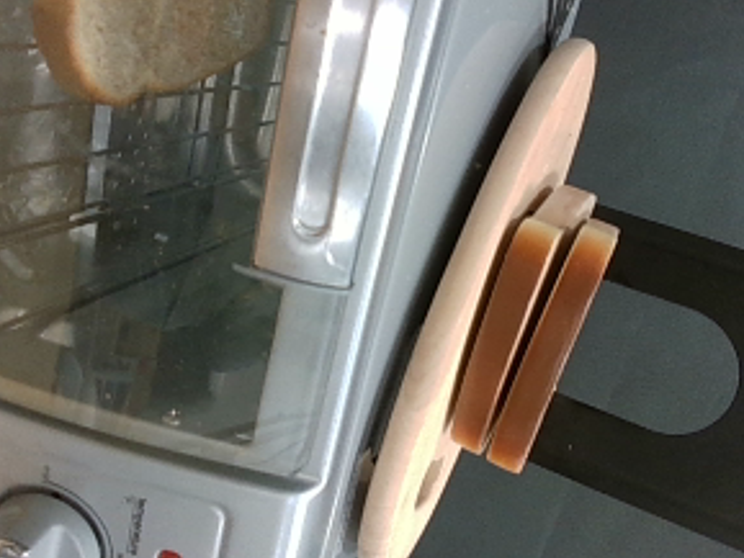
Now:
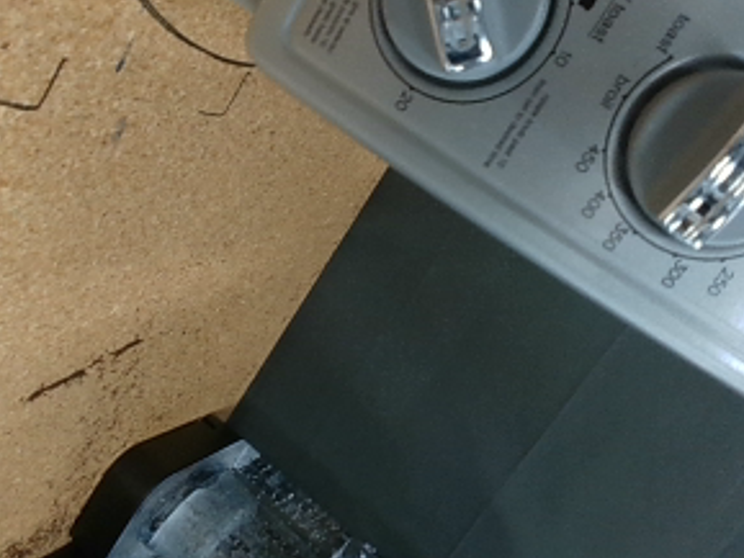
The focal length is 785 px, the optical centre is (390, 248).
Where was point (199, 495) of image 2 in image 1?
out of view
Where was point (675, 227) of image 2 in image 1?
out of view
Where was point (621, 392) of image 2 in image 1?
hidden
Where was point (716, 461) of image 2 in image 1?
[515, 485]
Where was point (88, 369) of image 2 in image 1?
out of view
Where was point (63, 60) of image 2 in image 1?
out of view
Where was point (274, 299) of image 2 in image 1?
hidden
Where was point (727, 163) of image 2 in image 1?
out of view
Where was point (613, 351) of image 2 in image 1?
hidden
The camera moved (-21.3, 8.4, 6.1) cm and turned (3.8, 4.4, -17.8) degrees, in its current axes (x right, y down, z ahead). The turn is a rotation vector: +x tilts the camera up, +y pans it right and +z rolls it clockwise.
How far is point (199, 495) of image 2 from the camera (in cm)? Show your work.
In image 1: out of view, so can't triangulate
Depth by eye ≈ 50.6 cm
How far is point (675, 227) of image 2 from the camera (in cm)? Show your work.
In image 1: out of view, so can't triangulate
Depth by eye ≈ 14.7 cm
